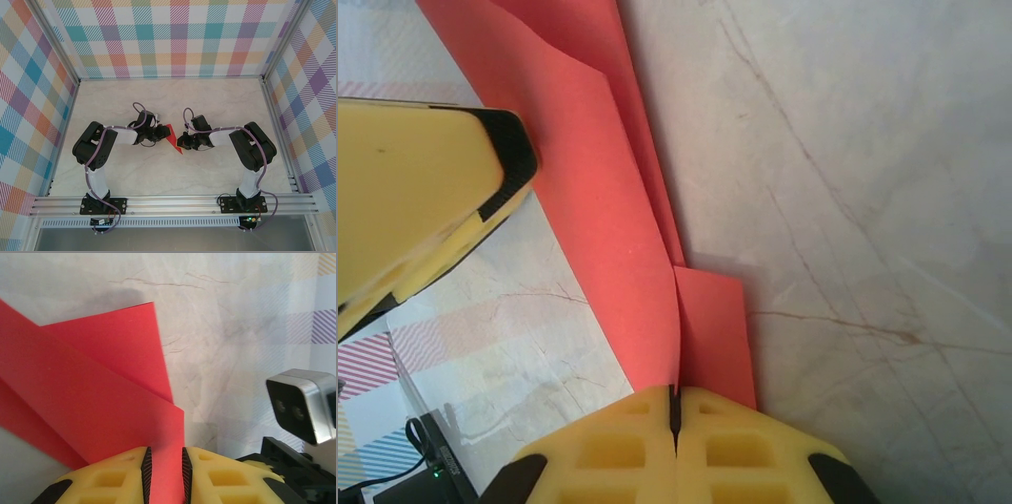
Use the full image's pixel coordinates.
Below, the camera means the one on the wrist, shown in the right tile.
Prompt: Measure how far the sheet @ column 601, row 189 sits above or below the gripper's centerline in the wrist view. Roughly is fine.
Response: The sheet @ column 601, row 189 is 0.05 m up.

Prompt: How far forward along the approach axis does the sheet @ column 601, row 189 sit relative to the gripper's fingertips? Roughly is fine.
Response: 0.02 m forward.

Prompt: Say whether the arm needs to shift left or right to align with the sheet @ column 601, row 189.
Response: I'd say left.

